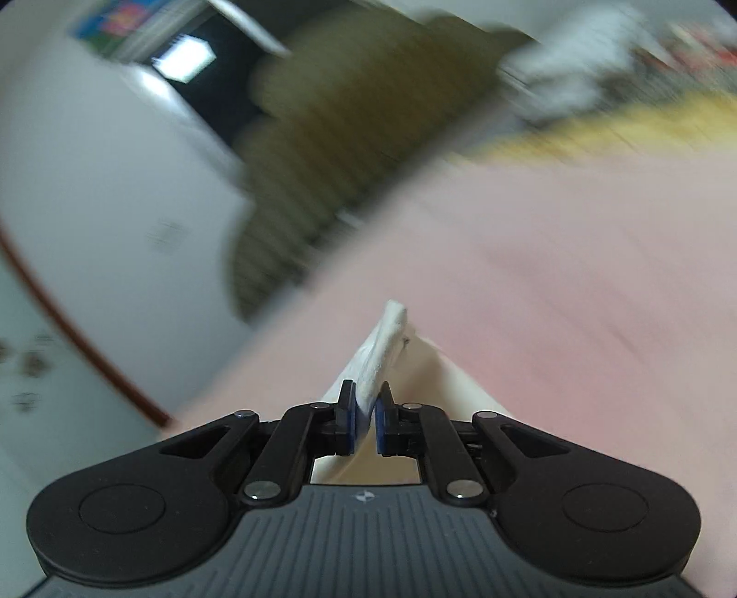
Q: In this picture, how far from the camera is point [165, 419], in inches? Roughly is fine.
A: around 62in
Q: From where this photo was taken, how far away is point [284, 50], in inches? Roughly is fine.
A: around 44in
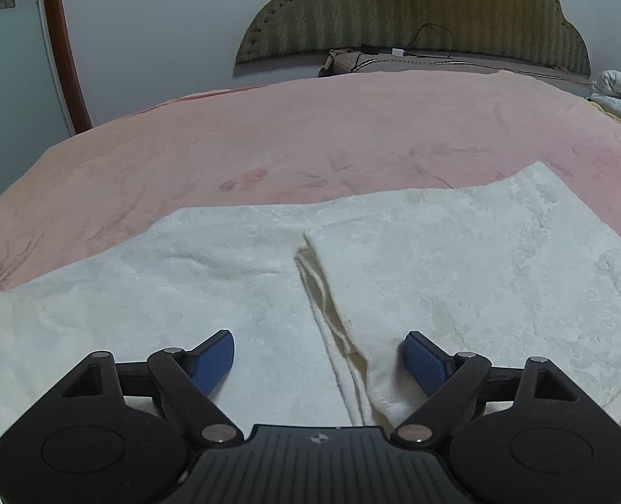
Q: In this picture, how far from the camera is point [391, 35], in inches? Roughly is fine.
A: around 48in
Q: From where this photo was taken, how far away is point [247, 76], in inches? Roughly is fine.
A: around 51in
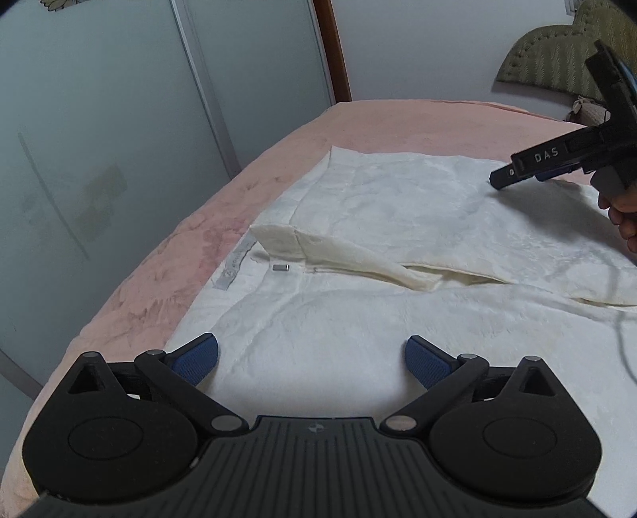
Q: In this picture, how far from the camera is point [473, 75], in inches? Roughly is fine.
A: around 40in
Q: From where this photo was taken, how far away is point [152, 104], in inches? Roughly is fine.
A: around 22in
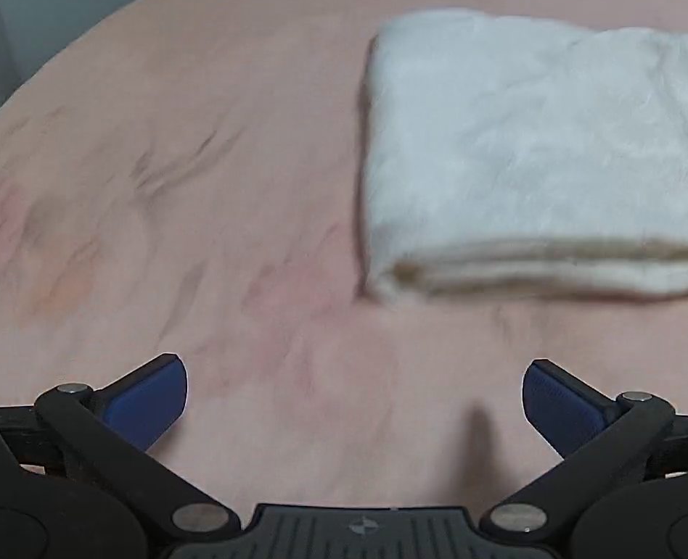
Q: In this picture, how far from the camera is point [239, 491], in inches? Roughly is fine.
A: around 7in
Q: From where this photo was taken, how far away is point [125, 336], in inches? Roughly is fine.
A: around 8in
